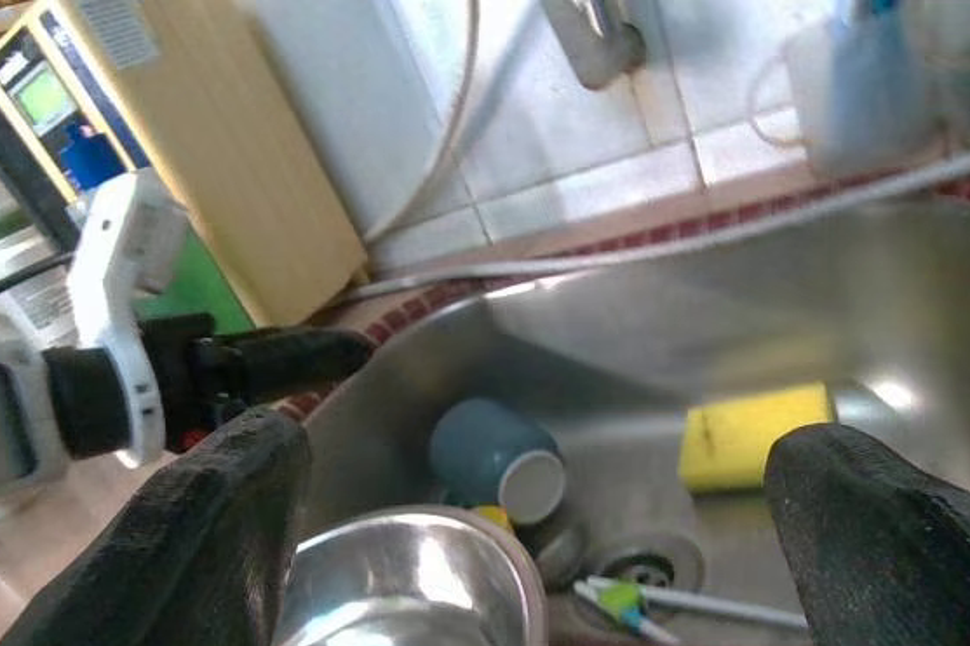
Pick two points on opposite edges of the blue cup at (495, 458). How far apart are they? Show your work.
Real span ≈ 11.3 cm
Endpoints: (432, 433), (565, 486)
Span in pixels = √((565 - 432)² + (486 - 433)²) = 143 px
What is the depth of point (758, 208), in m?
0.436
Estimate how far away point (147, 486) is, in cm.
7.4
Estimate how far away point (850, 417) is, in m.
0.452
